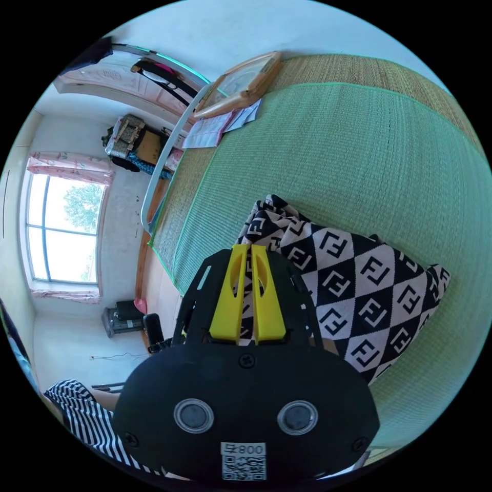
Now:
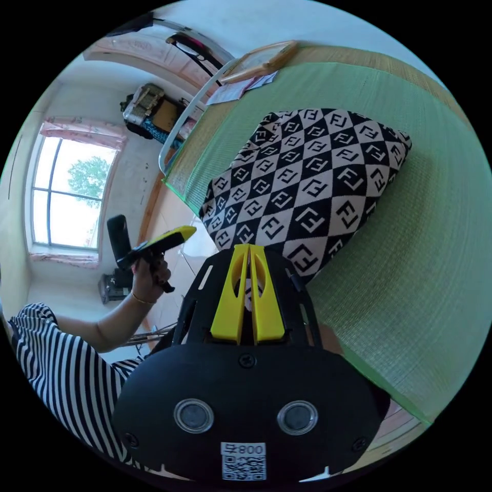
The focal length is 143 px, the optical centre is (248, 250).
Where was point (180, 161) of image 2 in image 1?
[164, 222]
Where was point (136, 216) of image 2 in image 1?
[132, 249]
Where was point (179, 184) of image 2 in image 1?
[166, 256]
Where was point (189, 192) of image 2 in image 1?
[178, 273]
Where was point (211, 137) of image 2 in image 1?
[191, 201]
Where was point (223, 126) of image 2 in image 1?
[203, 189]
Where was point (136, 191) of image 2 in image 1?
[129, 225]
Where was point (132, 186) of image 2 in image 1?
[125, 220]
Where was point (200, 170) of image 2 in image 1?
[185, 248]
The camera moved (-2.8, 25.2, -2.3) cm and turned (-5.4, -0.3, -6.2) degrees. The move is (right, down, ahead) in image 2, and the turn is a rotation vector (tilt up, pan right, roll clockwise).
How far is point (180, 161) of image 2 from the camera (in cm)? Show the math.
Match in image 1: (164, 222)
Lens distortion: too large to triangulate
Depth ≈ 67.7 cm
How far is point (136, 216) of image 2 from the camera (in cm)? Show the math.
Match in image 1: (132, 249)
Lens distortion: too large to triangulate
Depth ≈ 288.8 cm
